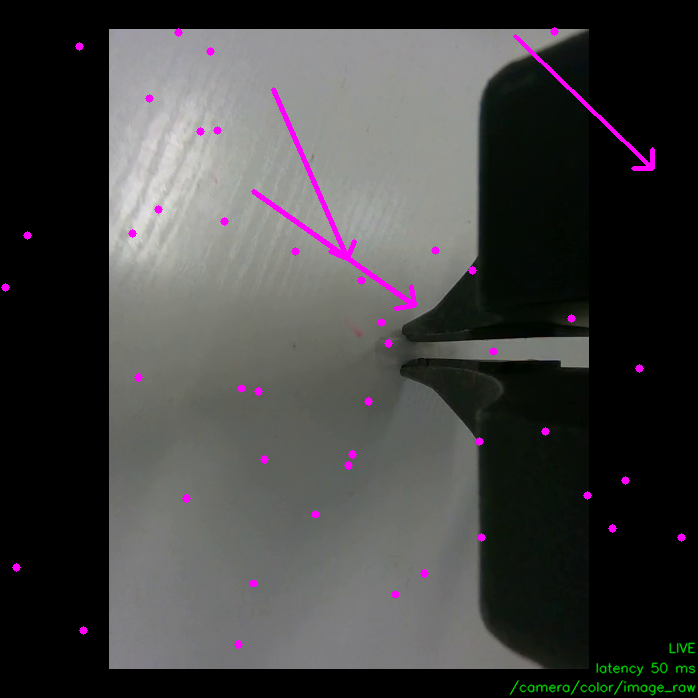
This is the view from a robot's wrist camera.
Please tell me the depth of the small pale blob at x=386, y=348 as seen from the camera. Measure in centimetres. 14.5 centimeters
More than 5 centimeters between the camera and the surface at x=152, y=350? Yes
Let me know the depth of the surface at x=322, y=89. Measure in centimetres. 12.9 centimeters
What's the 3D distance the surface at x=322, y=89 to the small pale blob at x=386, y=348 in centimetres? 9.0 centimeters
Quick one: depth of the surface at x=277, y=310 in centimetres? 12.4 centimeters
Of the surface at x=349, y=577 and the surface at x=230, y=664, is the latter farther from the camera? No
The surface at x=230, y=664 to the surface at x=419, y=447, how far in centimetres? 9.4 centimeters
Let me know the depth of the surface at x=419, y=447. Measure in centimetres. 15.5 centimeters
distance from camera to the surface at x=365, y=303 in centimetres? 14.0 centimeters
